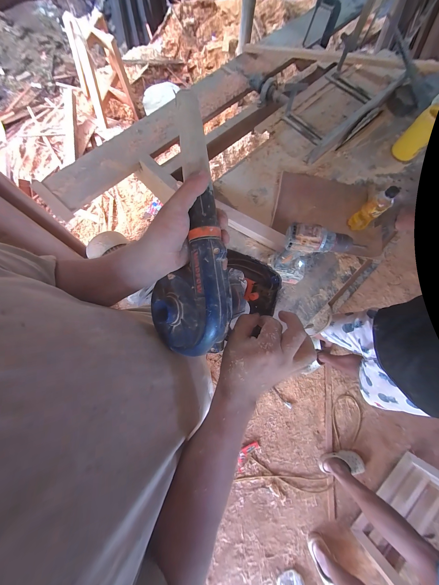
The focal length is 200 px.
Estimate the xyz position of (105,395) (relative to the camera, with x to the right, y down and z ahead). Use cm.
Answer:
(-11.3, 10.2, 19.4)

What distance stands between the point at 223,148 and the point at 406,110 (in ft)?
2.597

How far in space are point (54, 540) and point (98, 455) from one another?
1.91 inches

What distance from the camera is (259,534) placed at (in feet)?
3.381

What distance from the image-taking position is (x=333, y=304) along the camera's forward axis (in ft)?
2.369

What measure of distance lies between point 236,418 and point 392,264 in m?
1.837

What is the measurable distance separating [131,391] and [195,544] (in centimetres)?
19.6

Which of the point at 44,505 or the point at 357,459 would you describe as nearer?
the point at 44,505

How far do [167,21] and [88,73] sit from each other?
891 millimetres

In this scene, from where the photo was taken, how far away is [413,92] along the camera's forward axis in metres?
0.826

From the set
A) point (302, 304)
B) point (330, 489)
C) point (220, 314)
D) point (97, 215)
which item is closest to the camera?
point (220, 314)

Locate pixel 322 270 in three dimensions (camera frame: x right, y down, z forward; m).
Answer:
(0.360, -0.079, 0.688)

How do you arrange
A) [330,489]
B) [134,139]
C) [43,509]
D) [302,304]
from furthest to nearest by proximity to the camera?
1. [330,489]
2. [134,139]
3. [302,304]
4. [43,509]

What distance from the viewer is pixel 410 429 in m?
1.254

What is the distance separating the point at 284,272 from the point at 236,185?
0.413 meters

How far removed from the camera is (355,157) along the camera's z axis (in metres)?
0.789

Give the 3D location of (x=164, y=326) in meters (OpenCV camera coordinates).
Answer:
(-0.089, 0.056, 0.318)

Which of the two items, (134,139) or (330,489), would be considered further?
(330,489)

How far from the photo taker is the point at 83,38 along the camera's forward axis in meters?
1.141

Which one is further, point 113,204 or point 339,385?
point 113,204

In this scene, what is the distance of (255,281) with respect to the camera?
1.057 feet

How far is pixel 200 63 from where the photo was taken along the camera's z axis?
5.648ft

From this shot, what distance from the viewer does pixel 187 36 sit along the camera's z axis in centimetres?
168.2
